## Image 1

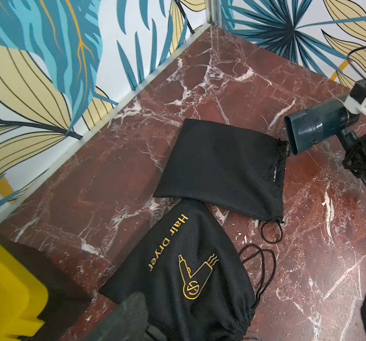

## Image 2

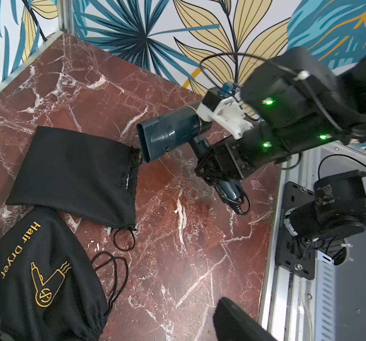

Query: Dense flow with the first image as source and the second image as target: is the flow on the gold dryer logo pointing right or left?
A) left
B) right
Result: A
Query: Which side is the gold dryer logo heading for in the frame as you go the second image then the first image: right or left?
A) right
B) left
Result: A
